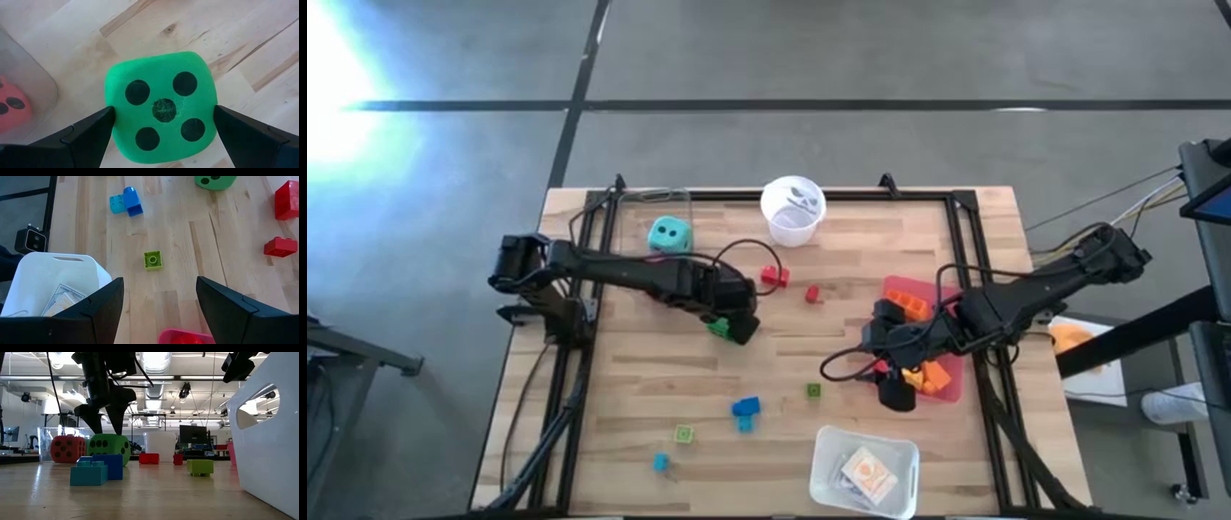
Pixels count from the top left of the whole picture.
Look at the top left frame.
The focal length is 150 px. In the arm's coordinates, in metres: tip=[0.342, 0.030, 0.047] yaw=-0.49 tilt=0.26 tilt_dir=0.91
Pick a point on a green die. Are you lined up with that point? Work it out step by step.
Green die: pixel (161, 107)
Spot straight below the gripper: (164, 111)
Gap right in the picture ≈ -0.003 m
Gap up in the picture ≈ 0.003 m
Picture right, in the arm's axes = (cos(yaw), sin(yaw)) = (cos(-0.49), sin(-0.49)) = (0.882, -0.471)
Picture up, in the arm's axes = (-sin(yaw), cos(yaw)) = (0.471, 0.882)
Move = gap right × picture right + gap up × picture up = -0.003 × (0.882, -0.471) + 0.003 × (0.471, 0.882) = (-0.001, 0.004) m
Target = tip + move = (0.342, 0.030) + (-0.001, 0.004) = (0.341, 0.034) m
Length of the move = √((-0.001)² + 0.004²) = 0.004 m
Lined up (within 0.02 m)? 0.004 < 0.02, so yes
